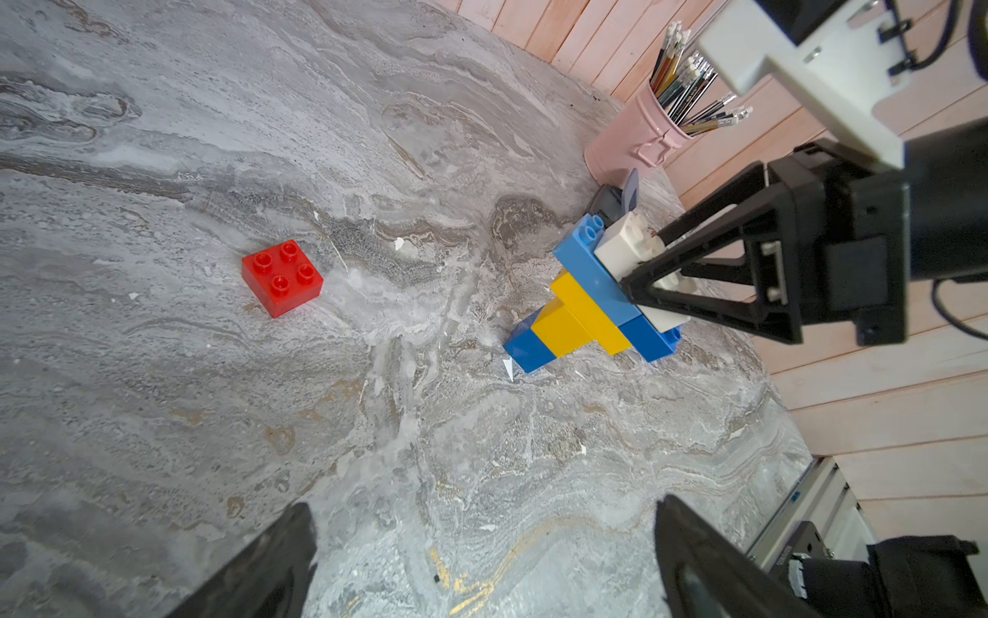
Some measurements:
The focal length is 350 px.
Prompt: What move do the gripper fingers need, in their own frame, to reach the white brick at (620,250) (cm)? Count right and down and forward as positive.
Response: (7.6, -3.1, 12.6)

Prompt: how far left right up down to get on the loose red lego brick at (281,276)
(Unit: cm) Use signs: + is right and down.
Response: (-11.7, -1.7)

Prompt: Estimate how much forward motion is left before the fingertips draw even with the loose red lego brick at (281,276). (Unit: cm)
Response: 12.5

